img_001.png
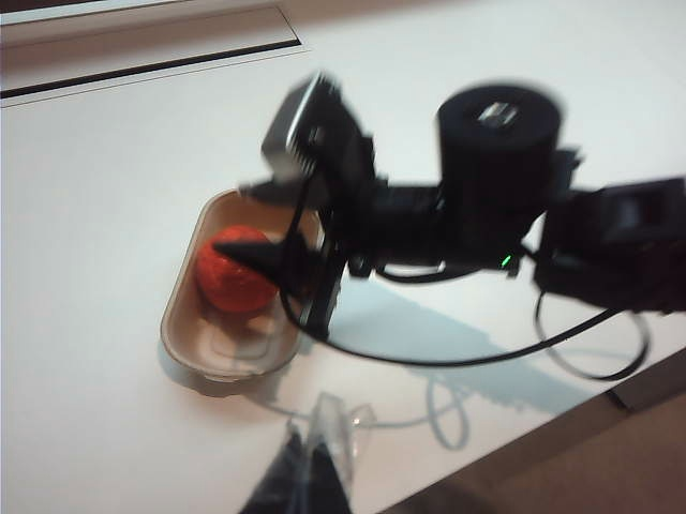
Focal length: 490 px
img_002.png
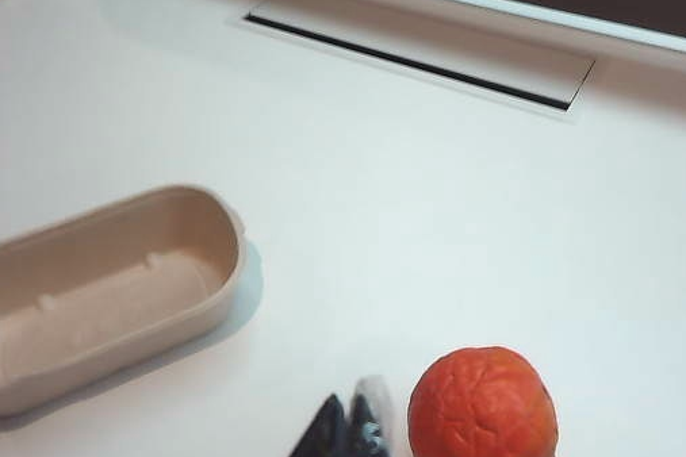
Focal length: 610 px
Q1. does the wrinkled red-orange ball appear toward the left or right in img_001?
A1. left

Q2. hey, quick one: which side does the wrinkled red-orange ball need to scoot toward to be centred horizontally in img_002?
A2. left

